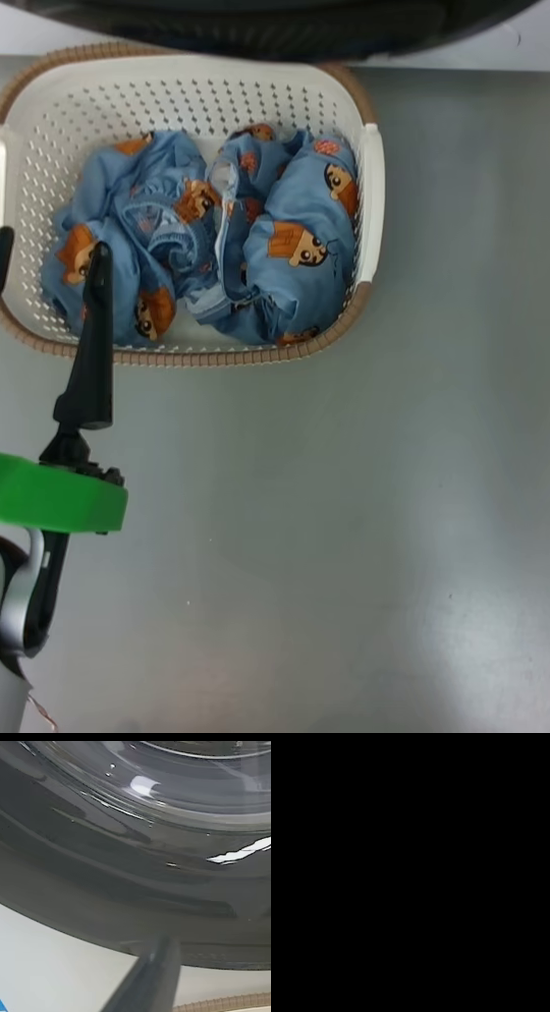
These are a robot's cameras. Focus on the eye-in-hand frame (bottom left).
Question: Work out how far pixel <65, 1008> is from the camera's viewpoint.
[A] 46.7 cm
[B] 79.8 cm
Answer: A

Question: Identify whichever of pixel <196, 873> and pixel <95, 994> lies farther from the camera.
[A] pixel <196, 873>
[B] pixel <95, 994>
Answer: B

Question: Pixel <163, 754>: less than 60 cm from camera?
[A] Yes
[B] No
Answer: A

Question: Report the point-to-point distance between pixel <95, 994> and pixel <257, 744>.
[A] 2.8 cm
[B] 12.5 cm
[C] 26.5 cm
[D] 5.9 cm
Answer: C

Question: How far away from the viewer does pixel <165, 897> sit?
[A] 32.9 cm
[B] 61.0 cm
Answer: A

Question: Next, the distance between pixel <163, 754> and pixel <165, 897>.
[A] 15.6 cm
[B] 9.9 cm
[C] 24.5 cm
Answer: B

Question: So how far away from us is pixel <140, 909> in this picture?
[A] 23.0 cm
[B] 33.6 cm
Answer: B

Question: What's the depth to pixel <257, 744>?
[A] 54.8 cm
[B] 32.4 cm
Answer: B

